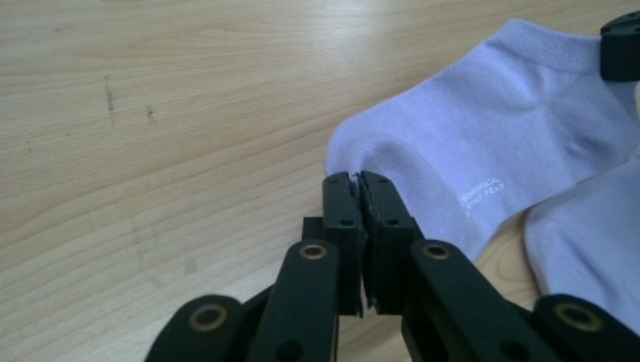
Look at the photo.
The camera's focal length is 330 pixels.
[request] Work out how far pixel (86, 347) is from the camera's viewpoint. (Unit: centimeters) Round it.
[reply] Approx. 14 cm
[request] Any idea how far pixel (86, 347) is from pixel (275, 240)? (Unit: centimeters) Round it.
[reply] Approx. 9 cm
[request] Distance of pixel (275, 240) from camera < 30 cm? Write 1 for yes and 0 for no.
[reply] 1
